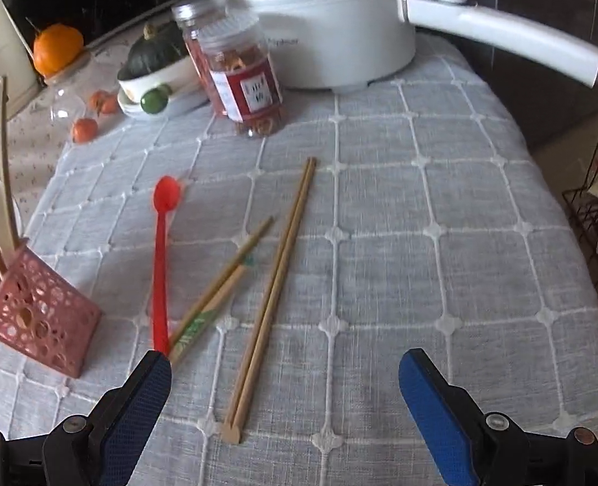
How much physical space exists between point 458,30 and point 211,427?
0.379 meters

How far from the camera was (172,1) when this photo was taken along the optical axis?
1.418ft

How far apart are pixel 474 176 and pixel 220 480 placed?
0.918ft

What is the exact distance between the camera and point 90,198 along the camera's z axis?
1.106ft

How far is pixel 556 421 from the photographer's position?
0.131m

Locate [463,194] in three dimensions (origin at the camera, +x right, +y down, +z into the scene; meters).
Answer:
(0.125, -0.038, 0.236)

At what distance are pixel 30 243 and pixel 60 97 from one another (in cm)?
21.8

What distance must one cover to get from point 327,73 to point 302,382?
0.958 feet

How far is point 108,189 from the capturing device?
338 mm

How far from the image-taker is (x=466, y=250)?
211 mm

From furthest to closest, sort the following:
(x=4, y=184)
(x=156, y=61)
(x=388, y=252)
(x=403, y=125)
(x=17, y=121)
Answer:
(x=17, y=121) > (x=156, y=61) > (x=403, y=125) > (x=388, y=252) > (x=4, y=184)

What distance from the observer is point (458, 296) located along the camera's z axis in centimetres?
19.5

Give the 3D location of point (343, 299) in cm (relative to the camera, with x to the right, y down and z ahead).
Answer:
(2.8, 3.6, 21.1)

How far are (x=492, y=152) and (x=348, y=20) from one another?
0.583 ft

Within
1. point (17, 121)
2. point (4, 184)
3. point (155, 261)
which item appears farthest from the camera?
point (17, 121)

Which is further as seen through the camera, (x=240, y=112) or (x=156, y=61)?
(x=156, y=61)

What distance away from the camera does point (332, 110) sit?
1.065 ft

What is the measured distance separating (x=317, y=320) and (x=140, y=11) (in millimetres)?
552

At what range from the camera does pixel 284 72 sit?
12.90 inches

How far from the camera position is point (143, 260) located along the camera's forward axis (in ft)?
0.870

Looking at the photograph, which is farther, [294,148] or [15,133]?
[15,133]

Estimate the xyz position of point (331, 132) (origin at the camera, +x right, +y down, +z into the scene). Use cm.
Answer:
(3.1, -10.4, 30.8)

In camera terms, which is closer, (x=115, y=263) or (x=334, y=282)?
(x=334, y=282)
